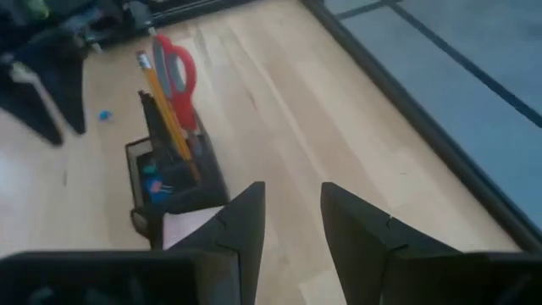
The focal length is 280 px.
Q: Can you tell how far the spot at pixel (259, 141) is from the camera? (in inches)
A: Roughly 15.3 in
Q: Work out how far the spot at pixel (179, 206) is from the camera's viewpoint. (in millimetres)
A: Roughly 315 mm
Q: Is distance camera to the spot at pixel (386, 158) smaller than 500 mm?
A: Yes
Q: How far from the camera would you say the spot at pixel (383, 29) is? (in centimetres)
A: Roughly 172.2 cm
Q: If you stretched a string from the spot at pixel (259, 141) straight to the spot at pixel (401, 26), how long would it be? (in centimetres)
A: Roughly 175.3 cm
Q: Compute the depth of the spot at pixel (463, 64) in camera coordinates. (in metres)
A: Roughly 1.524 m
